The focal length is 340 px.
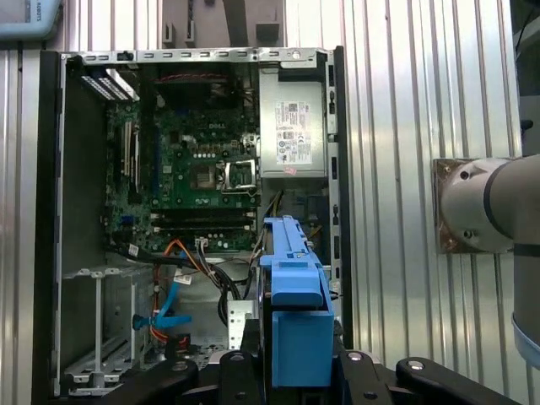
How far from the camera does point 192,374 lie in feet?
0.338

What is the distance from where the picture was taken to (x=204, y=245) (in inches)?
19.94

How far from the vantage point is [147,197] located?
0.534 metres

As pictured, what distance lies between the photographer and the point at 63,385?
373mm

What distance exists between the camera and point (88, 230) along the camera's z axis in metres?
0.462

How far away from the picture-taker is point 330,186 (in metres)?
0.389

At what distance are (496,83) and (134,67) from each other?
58.7 cm

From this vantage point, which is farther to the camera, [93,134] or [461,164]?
[461,164]

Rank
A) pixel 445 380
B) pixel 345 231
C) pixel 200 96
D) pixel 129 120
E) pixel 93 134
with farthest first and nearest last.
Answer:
pixel 129 120
pixel 93 134
pixel 200 96
pixel 345 231
pixel 445 380

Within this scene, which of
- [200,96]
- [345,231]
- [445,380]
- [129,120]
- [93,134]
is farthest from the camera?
[129,120]

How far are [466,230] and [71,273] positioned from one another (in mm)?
560

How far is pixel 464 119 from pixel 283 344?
599 millimetres

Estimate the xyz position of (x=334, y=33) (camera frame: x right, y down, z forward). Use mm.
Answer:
(116, -301, 579)

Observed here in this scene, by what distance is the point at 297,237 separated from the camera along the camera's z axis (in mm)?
171

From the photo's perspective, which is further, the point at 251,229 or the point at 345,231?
the point at 251,229

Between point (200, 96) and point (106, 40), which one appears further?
point (106, 40)

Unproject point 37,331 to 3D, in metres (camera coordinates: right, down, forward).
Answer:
(-0.257, 0.139, 0.369)

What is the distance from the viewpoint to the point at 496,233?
18.48 inches

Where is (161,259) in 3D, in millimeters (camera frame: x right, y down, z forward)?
(-150, 75, 471)

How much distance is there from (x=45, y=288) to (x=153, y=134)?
263 mm

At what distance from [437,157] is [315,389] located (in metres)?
0.544

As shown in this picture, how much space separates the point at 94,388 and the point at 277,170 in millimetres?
324

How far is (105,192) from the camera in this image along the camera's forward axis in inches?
20.94
